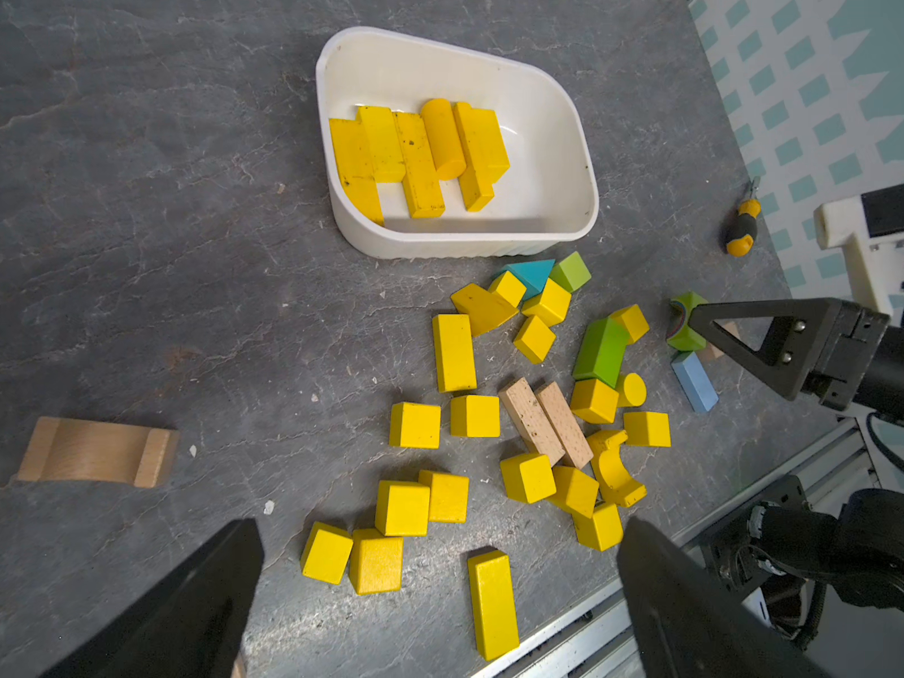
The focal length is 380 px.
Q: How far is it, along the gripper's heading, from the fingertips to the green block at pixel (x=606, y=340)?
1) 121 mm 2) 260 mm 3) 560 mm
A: 2)
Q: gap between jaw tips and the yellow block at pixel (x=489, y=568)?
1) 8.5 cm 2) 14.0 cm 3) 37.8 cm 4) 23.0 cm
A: 4)
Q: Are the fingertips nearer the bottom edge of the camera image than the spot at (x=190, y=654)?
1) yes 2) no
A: 2)
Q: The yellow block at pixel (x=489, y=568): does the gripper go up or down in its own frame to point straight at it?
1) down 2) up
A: 1)
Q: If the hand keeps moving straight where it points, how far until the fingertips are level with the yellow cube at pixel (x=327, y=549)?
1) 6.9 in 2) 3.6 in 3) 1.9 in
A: 2)
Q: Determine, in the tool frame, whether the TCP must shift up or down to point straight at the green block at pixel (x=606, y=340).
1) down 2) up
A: 1)
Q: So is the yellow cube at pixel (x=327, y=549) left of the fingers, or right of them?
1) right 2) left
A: 2)
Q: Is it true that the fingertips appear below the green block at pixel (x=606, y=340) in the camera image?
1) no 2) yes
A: 2)
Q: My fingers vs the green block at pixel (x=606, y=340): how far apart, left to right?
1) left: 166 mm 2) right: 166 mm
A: 2)
